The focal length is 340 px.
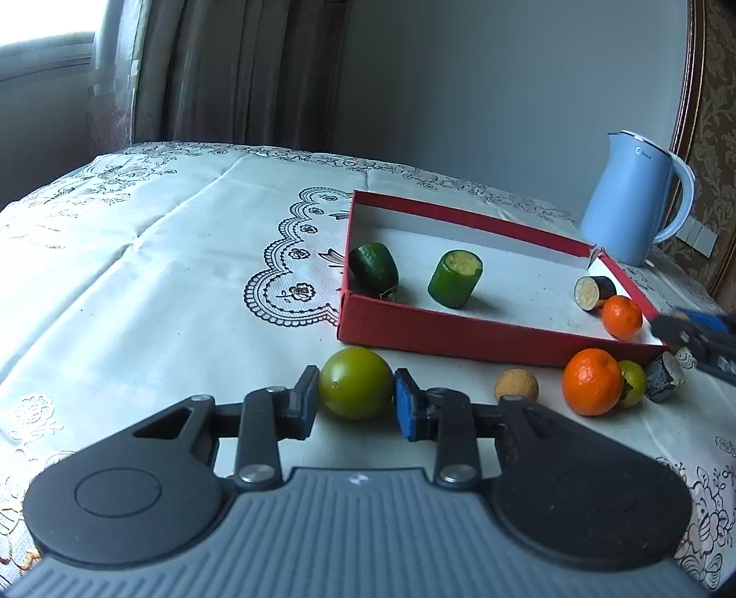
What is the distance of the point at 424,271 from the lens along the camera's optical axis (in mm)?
288

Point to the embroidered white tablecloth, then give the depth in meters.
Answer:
(161, 285), 0.212 meters

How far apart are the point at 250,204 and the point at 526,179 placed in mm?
1084

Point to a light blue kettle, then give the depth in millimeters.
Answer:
[635, 204], 439 millimeters

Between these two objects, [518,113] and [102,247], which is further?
[518,113]

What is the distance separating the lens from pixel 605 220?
0.49 meters

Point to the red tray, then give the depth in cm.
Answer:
(460, 331), 18.8 cm

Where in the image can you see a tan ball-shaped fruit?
(516, 386)

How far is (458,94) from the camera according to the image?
40.89 inches

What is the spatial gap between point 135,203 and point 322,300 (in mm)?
259

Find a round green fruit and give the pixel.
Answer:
[355,390]

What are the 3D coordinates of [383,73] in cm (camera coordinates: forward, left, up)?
(108.9, -9.4, 81.4)

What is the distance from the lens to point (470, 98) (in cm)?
103.0

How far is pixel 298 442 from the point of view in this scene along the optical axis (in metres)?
0.14

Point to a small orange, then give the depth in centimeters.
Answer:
[622,317], 24.4 centimeters

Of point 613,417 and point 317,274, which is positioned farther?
point 317,274

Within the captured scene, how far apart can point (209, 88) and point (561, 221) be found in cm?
84.9

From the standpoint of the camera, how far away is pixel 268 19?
2.310 feet

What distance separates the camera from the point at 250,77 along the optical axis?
778mm

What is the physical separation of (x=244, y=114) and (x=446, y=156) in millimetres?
725

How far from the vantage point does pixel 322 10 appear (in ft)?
3.04

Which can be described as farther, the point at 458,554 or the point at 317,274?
the point at 317,274

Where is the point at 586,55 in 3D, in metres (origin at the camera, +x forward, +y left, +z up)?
(0.767, -0.788, 0.817)
